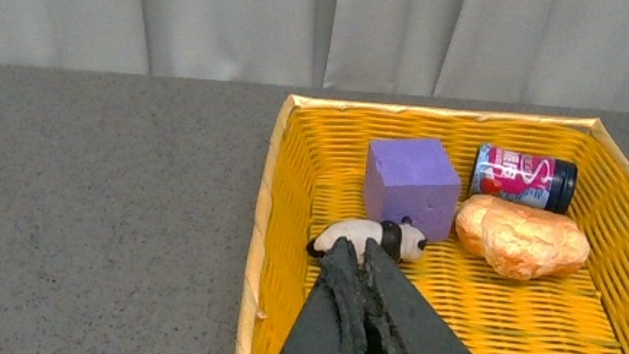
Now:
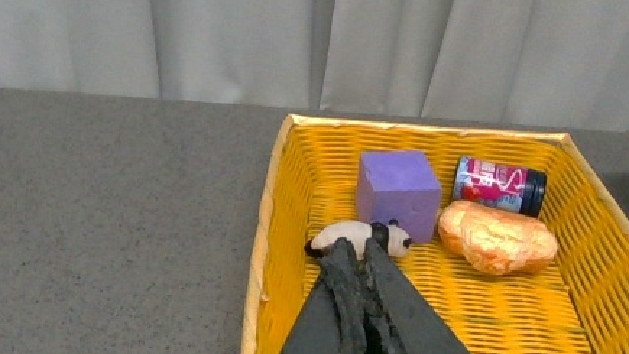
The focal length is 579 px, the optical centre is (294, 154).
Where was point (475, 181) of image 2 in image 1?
[496, 172]
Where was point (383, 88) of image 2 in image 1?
[393, 66]
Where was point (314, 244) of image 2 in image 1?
[317, 246]
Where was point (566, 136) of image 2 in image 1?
[596, 122]
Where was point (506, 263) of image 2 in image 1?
[533, 269]
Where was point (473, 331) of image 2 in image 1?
[495, 345]
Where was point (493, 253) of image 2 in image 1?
[519, 257]
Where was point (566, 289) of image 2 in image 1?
[597, 296]
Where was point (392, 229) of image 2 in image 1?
[405, 228]
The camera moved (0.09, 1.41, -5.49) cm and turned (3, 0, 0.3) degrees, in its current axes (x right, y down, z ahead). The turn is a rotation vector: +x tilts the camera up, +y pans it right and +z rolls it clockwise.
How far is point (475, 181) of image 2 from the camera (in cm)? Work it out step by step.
In image 1: (496, 172)
Lens distortion: small
Without the rotation = (496, 172) rotated by (-3, 0, -0.3) degrees = (497, 201)
Shift in x = 497 - 475 = 22 px
Pixels from centre = 497 - 294 = 203 px
Depth = (focal length * move right - pixels from centre * move ahead) / shift = (579 * 0.09 - 203 * (-5.49)) / 22 = (52.11 - (-1114.47)) / 22 = 1166.58 / 22 = 53.0 cm
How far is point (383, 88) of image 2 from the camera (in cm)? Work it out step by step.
In image 1: (393, 66)
Lens distortion: small
Without the rotation = (393, 66) rotated by (-3, 0, -0.3) degrees = (392, 96)
Shift in x = 392 - 383 = 9 px, too small to triangulate
Depth by eye ≈ 69.7 cm
